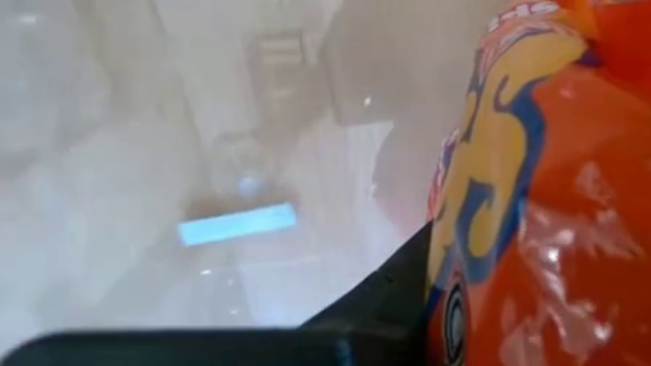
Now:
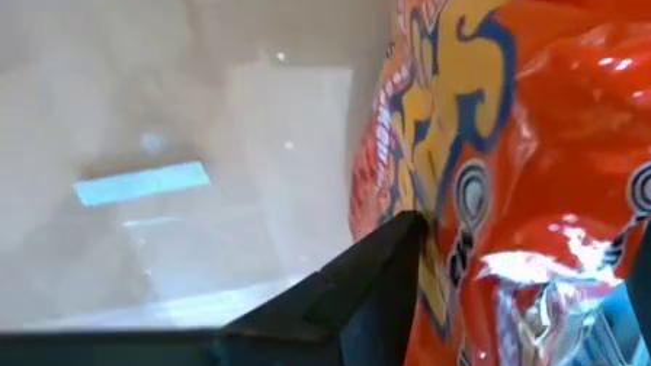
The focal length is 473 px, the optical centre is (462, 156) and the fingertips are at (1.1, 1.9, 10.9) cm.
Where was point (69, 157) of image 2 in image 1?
[175, 197]
